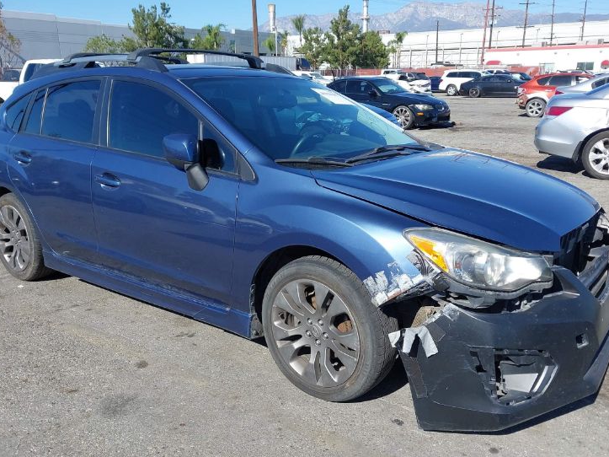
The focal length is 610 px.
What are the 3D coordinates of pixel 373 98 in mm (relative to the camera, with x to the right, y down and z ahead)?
(2033, -3832, 18012)

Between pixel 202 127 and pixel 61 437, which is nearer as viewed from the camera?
pixel 61 437

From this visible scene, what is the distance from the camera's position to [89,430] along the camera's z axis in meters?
3.02

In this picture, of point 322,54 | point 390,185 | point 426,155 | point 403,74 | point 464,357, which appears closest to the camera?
point 464,357

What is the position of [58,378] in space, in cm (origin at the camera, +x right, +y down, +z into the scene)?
(-145, 88, 356)

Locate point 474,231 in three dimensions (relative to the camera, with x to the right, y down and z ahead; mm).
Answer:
(771, 14, 2769)

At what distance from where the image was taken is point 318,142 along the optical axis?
381 cm

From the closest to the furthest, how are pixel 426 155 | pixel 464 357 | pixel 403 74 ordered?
pixel 464 357 → pixel 426 155 → pixel 403 74

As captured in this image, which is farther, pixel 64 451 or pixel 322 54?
pixel 322 54

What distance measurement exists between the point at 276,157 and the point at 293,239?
58cm

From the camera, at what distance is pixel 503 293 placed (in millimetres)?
2627

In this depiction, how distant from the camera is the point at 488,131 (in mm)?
16429

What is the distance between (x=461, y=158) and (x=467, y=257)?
1.37 meters

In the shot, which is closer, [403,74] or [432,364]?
[432,364]

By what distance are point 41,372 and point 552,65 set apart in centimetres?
6638

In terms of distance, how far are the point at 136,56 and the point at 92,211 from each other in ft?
3.98

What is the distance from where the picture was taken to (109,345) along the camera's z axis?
3955mm

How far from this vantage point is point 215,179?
3.49m

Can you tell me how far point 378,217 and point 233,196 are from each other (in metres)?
0.91

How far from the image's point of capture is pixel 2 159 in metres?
4.92

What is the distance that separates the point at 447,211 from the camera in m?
2.89

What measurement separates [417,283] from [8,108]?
4021mm

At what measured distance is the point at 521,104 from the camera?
76.4 feet
